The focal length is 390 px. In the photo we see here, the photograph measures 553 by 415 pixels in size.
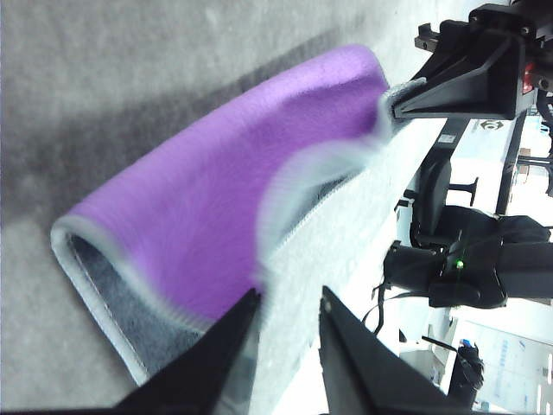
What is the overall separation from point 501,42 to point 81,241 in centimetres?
26.8

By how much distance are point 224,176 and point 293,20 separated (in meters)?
0.126

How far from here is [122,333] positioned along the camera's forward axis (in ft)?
0.565

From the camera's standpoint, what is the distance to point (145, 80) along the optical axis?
167 millimetres

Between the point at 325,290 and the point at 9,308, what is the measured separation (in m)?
0.108

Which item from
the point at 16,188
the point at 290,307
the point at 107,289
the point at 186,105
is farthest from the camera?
the point at 290,307

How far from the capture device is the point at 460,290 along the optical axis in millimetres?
495

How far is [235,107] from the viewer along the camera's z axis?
0.210 meters

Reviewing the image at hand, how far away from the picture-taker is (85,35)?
0.465 ft

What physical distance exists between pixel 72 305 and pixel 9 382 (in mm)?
32

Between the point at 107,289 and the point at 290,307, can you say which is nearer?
the point at 107,289

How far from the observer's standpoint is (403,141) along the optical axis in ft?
1.735

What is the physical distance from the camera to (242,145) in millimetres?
209

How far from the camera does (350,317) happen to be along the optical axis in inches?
4.06

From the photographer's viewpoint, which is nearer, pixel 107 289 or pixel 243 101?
pixel 107 289

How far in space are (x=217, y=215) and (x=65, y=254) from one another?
63mm

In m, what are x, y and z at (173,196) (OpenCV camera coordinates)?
(-0.048, -0.004, 0.163)

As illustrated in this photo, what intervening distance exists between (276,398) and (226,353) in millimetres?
277

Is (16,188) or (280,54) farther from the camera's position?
(280,54)

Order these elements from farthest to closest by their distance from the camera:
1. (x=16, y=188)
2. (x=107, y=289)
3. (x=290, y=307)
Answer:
(x=290, y=307)
(x=107, y=289)
(x=16, y=188)

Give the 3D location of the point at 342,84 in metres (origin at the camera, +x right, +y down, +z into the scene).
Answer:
(0.040, -0.089, 0.286)

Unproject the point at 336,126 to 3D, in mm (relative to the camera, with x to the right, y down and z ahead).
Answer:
(33, -54, 265)

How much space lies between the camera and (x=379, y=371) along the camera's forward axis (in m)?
0.079
